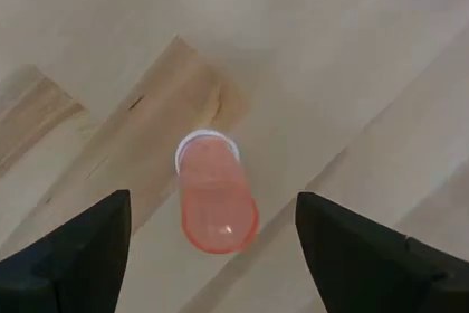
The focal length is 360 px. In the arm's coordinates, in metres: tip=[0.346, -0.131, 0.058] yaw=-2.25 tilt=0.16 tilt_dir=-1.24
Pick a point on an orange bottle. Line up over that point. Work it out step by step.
Orange bottle: pixel (220, 216)
Spot straight below the gripper: (216, 206)
Offset right in the image ≈ 0.000 m
Offset up in the image ≈ 0.001 m
Image right, in the arm's axes = (cos(yaw), sin(yaw)) = (cos(-2.25), sin(-2.25)) = (-0.628, -0.778)
Image up, in the arm's axes = (-sin(yaw), cos(yaw)) = (0.778, -0.628)
Move = offset right × image right + offset up × image up = 0.000 × (-0.628, -0.778) + 0.001 × (0.778, -0.628) = (0.001, -0.001) m
Target = tip + move = (0.346, -0.131) + (0.001, -0.001) = (0.347, -0.132) m
Distance to move = √(0.001² + (-0.001)²) = 0.001 m
Lined up already (within 0.02 m)? 0.001 < 0.02, so yes
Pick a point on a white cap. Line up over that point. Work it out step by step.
White cap: pixel (200, 133)
Spot straight below the gripper: (216, 206)
Offset right in the image ≈ 0.002 m
Offset up in the image ≈ 0.012 m
Image right, in the arm's axes = (cos(yaw), sin(yaw)) = (cos(-2.25), sin(-2.25)) = (-0.628, -0.778)
Image up, in the arm's axes = (-sin(yaw), cos(yaw)) = (0.778, -0.628)
Move = offset right × image right + offset up × image up = 0.002 × (-0.628, -0.778) + 0.012 × (0.778, -0.628) = (0.008, -0.009) m
Target = tip + move = (0.346, -0.131) + (0.008, -0.009) = (0.354, -0.140) m
Distance to move = √(0.008² + (-0.009)²) = 0.012 m
Lined up already (within 0.02 m)? 0.012 < 0.02, so yes
